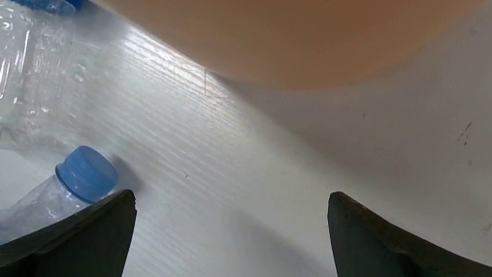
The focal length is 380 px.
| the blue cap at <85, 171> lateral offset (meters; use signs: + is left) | +0.087 |
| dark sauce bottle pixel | Can't see any dark sauce bottle. |
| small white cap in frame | No. |
